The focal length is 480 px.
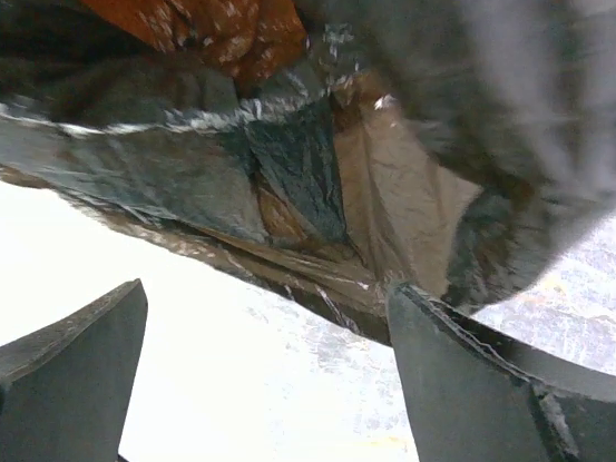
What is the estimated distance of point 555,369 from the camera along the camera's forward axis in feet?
0.28

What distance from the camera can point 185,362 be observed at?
0.33m

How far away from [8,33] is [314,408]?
28.2 cm

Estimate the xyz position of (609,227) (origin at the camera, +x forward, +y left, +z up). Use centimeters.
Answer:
(36.8, -22.0, 0.2)

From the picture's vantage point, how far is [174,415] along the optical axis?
0.32 m

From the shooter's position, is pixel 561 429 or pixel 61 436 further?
pixel 61 436

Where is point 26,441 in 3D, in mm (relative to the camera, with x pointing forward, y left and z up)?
(73, 45, -34)

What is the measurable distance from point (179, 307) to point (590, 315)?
0.953 ft

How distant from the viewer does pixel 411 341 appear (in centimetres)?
12.8

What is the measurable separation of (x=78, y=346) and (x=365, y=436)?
273 mm

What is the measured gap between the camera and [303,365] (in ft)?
1.09

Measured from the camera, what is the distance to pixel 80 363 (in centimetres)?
9.5

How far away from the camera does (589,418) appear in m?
0.06

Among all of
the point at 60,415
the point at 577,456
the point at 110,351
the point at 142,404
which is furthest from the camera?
the point at 142,404

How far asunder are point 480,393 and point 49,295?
0.33m

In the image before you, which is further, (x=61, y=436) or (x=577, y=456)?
(x=61, y=436)

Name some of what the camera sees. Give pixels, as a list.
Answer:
- bag (223, 157)

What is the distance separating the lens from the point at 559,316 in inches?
13.83
